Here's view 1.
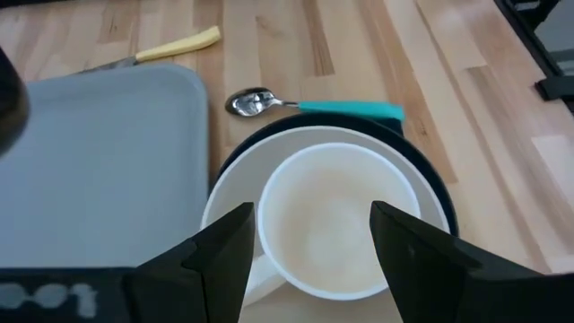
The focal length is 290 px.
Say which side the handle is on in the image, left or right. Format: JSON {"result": "left"}
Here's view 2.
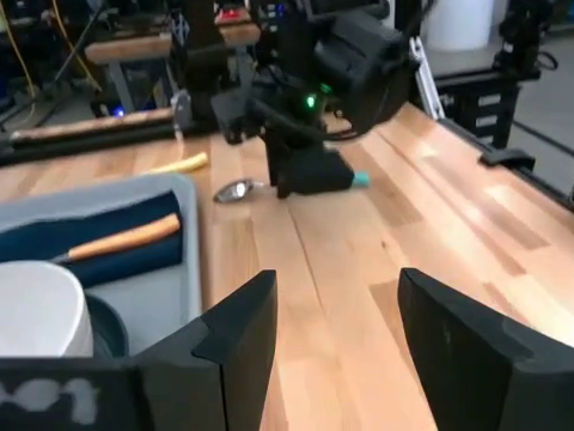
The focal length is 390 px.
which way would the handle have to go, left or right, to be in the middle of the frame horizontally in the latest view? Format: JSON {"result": "right"}
